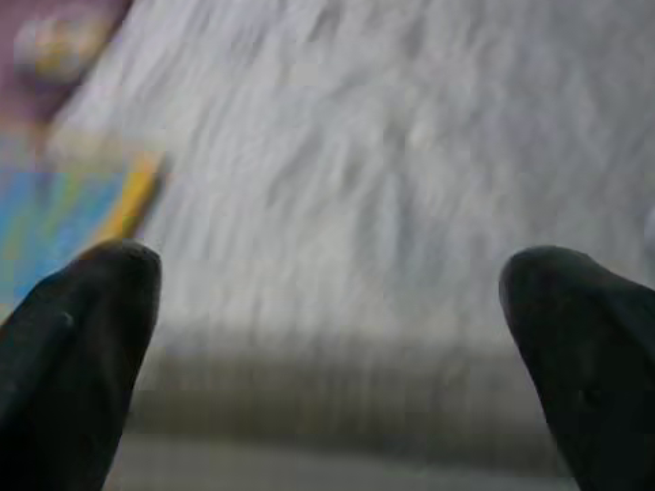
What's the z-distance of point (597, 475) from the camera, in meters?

Estimated at 0.076 meters.

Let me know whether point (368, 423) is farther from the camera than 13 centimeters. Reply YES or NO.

YES.

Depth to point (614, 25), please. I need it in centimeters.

Somewhere near 50.2 centimeters.

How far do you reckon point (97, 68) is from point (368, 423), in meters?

The distance is about 0.421 meters.

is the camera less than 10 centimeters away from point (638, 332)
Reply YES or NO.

YES.

